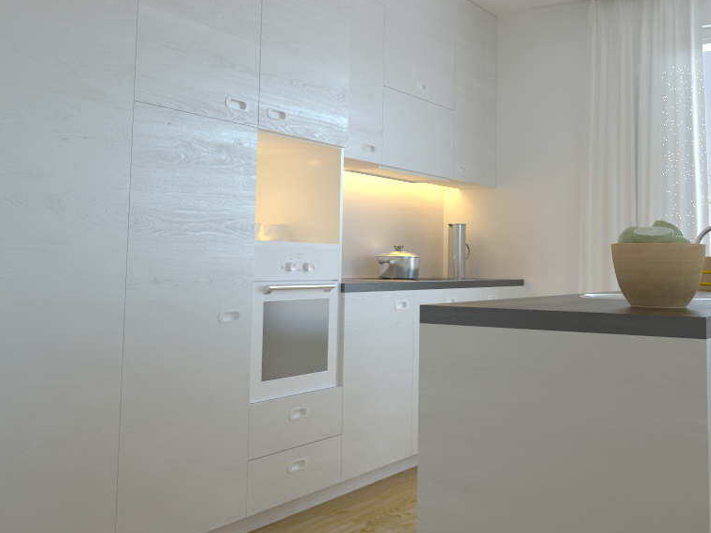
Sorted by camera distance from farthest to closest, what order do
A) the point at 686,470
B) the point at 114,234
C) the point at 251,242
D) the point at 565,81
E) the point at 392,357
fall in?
the point at 565,81, the point at 392,357, the point at 251,242, the point at 114,234, the point at 686,470

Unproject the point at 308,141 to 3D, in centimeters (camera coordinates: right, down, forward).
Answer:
(-20, -52, 348)

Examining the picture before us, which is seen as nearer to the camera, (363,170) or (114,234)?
(114,234)

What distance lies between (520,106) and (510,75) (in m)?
0.22

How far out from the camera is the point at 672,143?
4.72m

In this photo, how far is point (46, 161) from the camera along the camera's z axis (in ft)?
8.01

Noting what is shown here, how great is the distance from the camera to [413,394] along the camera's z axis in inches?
165

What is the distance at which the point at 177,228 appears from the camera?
287 centimetres

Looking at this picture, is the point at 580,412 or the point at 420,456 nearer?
the point at 580,412

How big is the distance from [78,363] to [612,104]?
11.8ft

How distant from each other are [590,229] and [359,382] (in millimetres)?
2018

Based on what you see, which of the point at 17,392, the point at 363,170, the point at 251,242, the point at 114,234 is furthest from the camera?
the point at 363,170

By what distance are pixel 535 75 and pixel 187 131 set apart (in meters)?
3.07

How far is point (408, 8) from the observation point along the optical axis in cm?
449

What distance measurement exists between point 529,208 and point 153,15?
3.17 metres

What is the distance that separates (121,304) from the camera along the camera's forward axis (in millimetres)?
2680

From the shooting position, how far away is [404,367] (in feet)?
13.5

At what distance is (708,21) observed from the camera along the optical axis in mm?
4675

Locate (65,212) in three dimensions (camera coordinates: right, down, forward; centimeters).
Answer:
(-85, -16, 250)

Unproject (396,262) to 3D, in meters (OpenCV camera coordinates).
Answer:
(0.24, -0.03, 4.74)

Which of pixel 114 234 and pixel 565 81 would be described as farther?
pixel 565 81

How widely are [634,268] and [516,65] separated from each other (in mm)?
3833

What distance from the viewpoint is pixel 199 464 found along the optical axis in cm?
299
